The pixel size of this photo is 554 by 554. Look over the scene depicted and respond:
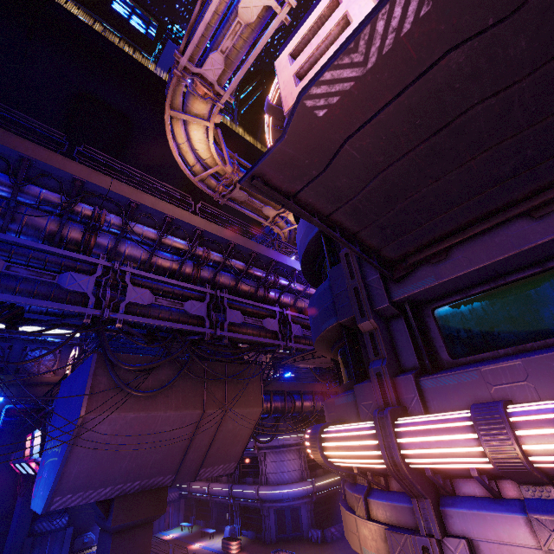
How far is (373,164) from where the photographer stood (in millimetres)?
4008

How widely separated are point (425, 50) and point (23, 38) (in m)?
69.3

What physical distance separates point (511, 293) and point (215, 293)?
12339mm

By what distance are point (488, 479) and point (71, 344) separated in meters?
49.9

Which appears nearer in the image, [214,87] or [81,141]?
[214,87]

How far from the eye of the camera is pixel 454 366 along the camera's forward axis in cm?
550

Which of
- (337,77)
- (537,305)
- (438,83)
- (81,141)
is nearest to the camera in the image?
(337,77)

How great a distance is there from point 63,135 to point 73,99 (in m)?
58.4

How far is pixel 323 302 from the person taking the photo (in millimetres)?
7922

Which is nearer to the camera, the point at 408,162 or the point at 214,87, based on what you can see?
the point at 408,162

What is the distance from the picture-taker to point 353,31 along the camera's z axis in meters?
2.62

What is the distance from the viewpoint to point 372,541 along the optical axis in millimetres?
5383

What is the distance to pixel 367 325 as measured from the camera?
20.7 ft

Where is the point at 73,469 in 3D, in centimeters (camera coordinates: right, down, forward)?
(-898, 848, 1220)

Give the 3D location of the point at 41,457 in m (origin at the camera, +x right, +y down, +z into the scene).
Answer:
(-13.52, 10.34, 15.88)

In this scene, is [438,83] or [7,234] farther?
[7,234]

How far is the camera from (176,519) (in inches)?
1438

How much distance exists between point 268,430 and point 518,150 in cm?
3418

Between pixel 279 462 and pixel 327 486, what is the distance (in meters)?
6.09

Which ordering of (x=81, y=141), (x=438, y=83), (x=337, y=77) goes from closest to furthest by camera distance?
(x=337, y=77)
(x=438, y=83)
(x=81, y=141)

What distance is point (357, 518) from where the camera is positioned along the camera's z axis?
589cm

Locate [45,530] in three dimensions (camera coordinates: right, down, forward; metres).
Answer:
(-24.23, 26.49, 28.98)

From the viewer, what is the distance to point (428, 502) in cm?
457
